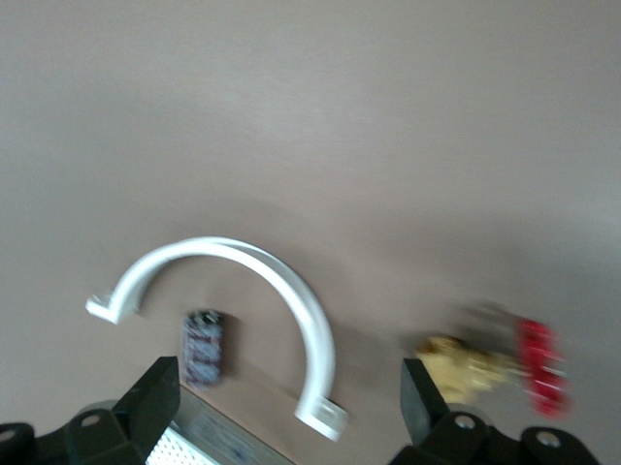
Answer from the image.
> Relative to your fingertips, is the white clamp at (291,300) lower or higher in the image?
Higher.
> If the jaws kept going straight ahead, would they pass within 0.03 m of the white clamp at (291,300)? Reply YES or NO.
YES.
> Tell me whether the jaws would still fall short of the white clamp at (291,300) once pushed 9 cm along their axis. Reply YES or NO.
NO.
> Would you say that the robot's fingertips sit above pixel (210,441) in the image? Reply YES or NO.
YES.
